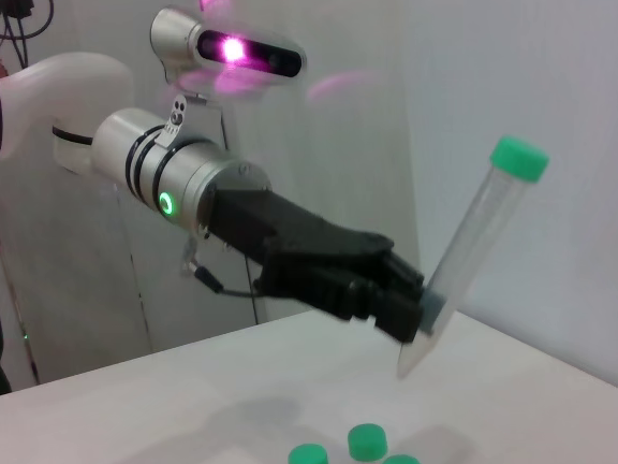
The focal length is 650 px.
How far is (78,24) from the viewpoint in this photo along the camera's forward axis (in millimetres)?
1725

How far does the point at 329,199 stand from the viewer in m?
1.443

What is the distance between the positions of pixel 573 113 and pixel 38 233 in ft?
5.060

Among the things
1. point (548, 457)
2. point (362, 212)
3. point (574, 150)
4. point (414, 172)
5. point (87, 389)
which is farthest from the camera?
point (362, 212)

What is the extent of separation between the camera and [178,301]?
1.939 metres

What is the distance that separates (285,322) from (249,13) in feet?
3.282

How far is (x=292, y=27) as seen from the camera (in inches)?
56.31

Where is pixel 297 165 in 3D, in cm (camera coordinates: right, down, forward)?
(-2.7, -15.7, 154.6)

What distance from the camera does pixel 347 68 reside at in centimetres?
127.3

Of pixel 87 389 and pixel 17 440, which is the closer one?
pixel 17 440

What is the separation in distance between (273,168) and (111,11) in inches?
23.79

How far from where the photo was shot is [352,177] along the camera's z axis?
52.54 inches

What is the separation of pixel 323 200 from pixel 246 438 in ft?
3.033

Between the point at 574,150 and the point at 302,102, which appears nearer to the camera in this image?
the point at 574,150

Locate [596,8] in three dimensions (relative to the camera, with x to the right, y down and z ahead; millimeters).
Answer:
(241, -188, 551)

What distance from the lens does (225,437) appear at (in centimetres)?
58.8

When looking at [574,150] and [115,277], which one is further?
[115,277]

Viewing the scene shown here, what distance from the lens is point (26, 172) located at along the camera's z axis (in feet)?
5.702

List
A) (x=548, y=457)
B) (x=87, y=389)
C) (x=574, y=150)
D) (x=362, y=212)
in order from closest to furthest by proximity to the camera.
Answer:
(x=548, y=457)
(x=574, y=150)
(x=87, y=389)
(x=362, y=212)

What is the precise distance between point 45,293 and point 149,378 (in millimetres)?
1232

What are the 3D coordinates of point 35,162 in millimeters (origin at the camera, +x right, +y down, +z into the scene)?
(-722, -183, 1739)

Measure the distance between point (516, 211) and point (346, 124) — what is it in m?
0.675

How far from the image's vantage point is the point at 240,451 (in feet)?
1.850
